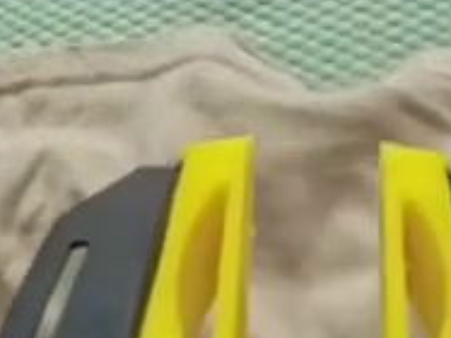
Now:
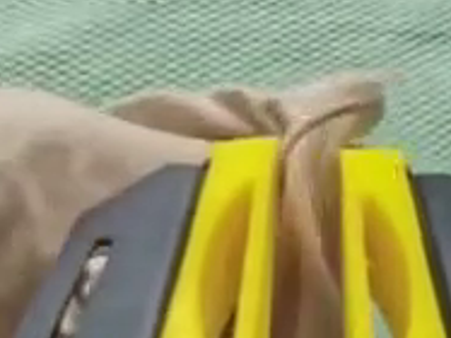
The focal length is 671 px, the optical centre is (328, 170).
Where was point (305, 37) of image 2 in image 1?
out of view
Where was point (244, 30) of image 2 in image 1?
out of view
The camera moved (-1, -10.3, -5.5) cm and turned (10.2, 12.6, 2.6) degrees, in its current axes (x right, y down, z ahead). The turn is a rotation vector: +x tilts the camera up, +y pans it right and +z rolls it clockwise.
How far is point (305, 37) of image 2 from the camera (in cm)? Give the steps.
In image 1: out of view, so can't triangulate
Estimated depth ~ 40.7 cm
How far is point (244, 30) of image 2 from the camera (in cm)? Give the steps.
In image 1: out of view, so can't triangulate
Estimated depth ~ 40.1 cm
